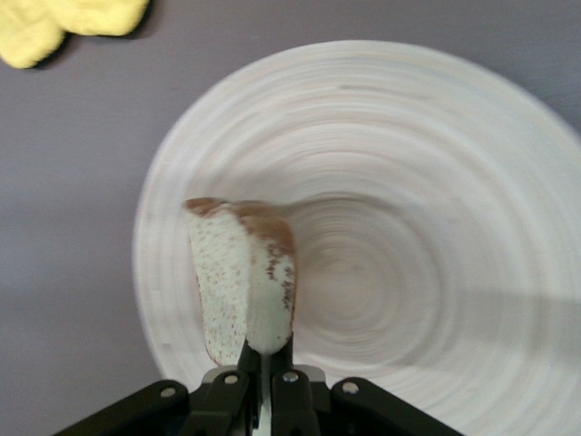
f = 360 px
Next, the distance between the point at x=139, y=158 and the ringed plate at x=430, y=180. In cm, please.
23.5 cm
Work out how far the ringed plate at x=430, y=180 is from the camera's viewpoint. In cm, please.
20.7 cm
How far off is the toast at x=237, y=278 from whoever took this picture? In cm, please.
14.8 cm
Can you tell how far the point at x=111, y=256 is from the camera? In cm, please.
33.9 cm
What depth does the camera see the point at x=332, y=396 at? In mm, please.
110 mm
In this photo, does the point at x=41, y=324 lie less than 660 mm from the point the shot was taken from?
Yes
